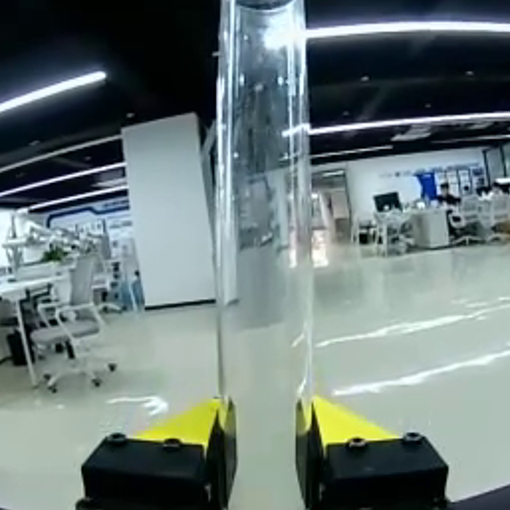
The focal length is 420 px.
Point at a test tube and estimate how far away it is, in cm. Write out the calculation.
Location: (260, 86)
Edges: (219, 304), (310, 304)
Apparent size = 310 - 219 = 91 px
Real size ≈ 2.1 cm
Depth = focal length * real size / apparent size = 420 * 2.1 / 91 = 9.7 cm
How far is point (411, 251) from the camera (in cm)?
550.7
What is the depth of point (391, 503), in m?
0.070
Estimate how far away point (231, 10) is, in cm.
9.7
